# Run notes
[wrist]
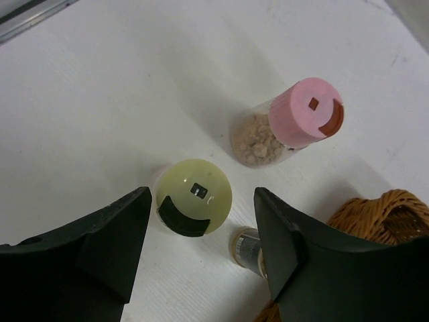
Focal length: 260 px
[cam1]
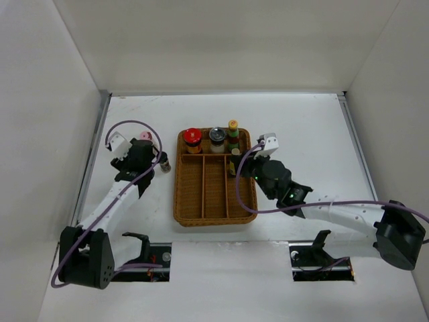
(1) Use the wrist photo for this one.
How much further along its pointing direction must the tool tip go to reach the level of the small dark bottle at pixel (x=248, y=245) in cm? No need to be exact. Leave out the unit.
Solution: 1
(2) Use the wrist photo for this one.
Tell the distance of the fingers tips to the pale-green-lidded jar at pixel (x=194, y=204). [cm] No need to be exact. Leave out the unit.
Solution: 1
